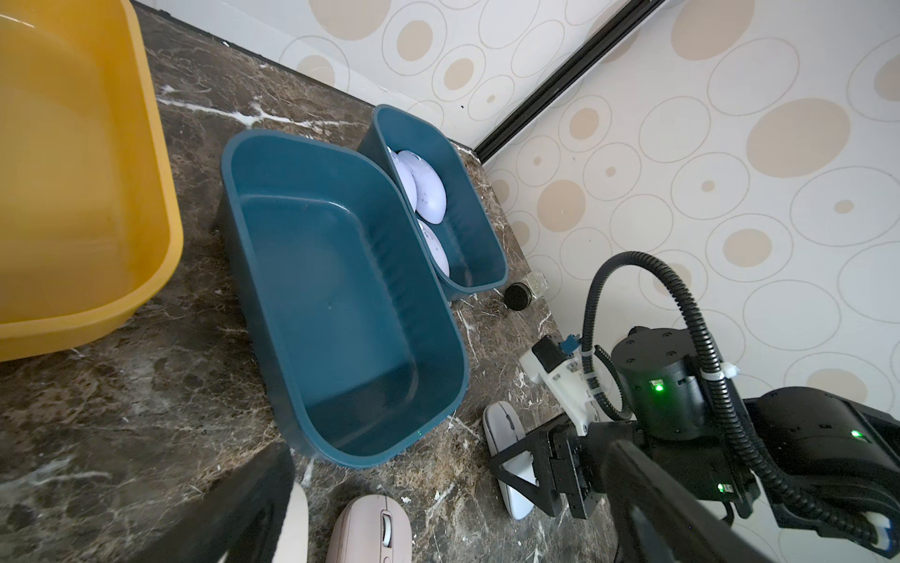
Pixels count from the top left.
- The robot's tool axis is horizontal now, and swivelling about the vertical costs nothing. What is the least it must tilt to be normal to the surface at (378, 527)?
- About 67°
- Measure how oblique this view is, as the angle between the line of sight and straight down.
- About 55°
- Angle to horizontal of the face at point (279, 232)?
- About 0°
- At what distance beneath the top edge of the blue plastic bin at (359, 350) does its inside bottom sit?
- About 6.4 centimeters
